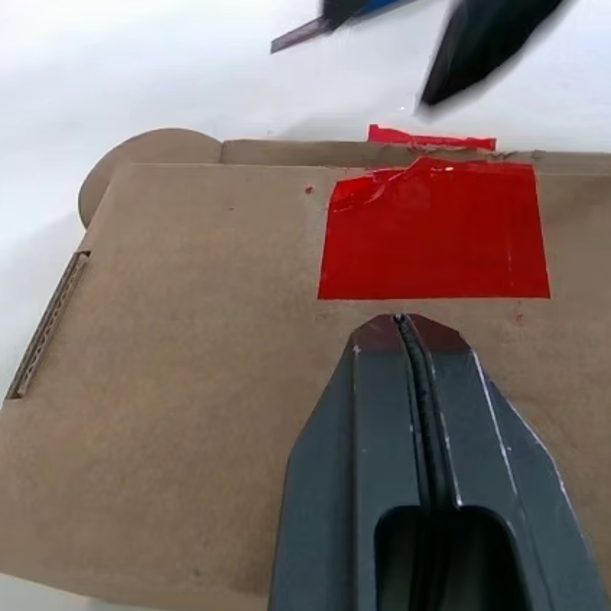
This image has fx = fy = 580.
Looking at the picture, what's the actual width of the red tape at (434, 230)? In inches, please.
In reality, the red tape at (434, 230) is 1.8 inches wide.
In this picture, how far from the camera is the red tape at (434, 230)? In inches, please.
The red tape at (434, 230) appears at a camera distance of 4.8 inches.
